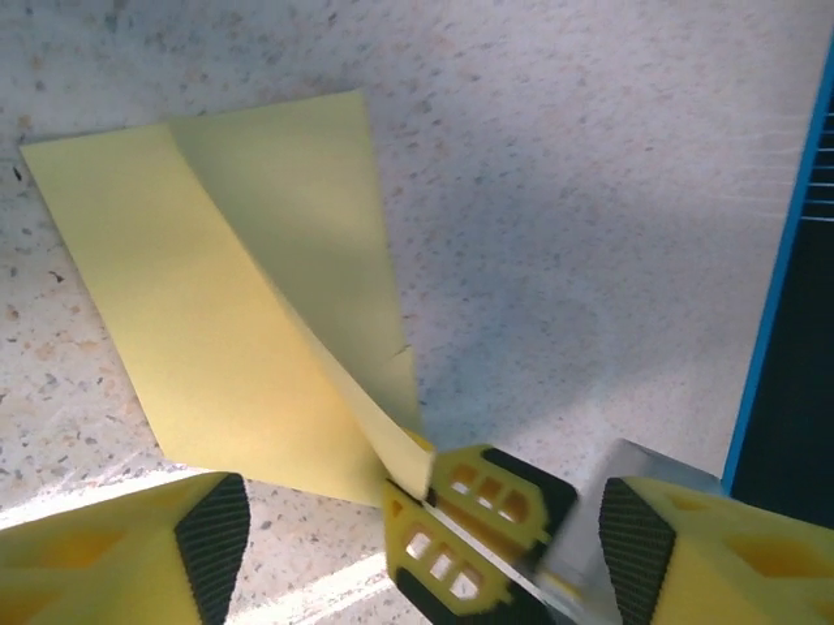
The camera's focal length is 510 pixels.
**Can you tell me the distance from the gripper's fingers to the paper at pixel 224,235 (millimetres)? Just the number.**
98

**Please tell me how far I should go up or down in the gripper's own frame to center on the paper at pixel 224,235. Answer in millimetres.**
26 up

